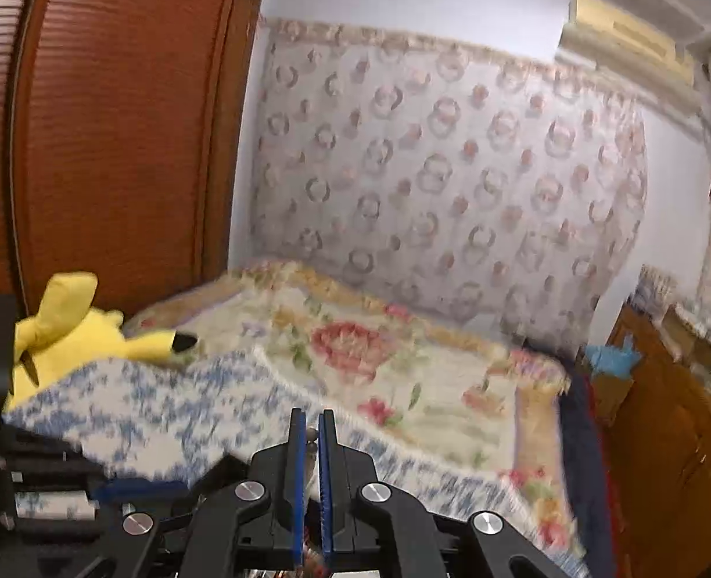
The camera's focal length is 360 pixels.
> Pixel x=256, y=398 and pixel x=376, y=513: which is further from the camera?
Pixel x=256, y=398 is further away.
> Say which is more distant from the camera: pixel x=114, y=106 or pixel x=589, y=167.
It would be pixel x=589, y=167.
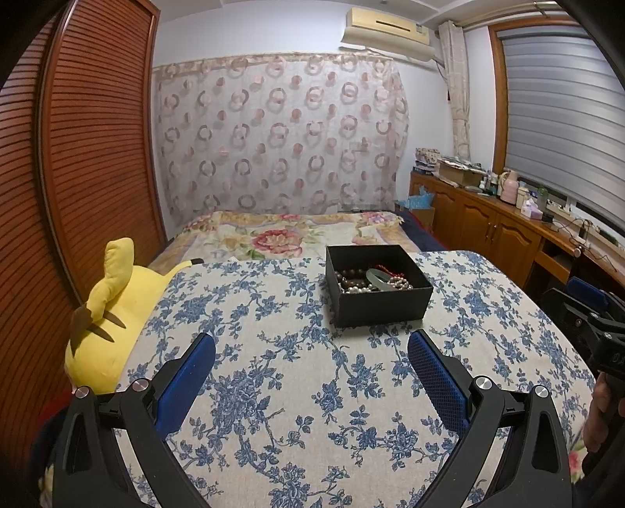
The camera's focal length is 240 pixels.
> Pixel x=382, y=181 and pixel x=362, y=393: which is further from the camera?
Pixel x=382, y=181 is further away.
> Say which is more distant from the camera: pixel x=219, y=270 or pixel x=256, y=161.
It would be pixel x=256, y=161.
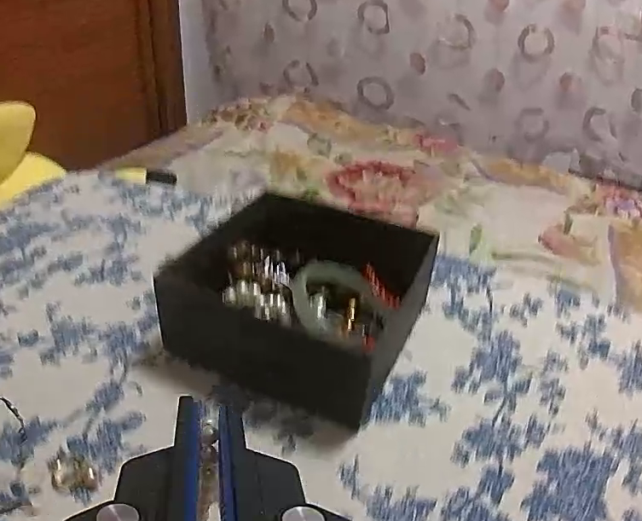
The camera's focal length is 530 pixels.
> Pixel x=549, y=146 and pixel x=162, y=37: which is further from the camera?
Pixel x=549, y=146 is further away.
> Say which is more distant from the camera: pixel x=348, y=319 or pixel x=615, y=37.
It would be pixel x=615, y=37.
